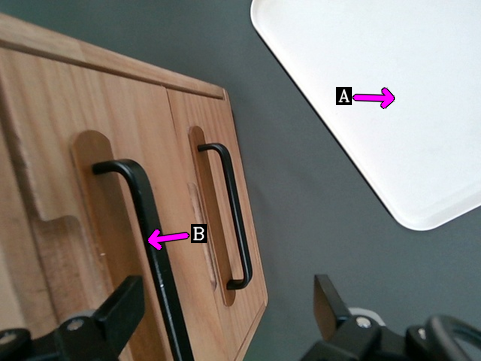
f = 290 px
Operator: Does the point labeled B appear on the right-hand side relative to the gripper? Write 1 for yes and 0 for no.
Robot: 0
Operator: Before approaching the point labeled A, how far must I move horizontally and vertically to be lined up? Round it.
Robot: That's 19 cm right and 13 cm up.
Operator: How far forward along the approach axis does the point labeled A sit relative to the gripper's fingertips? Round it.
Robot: 22 cm in the pointing direction.
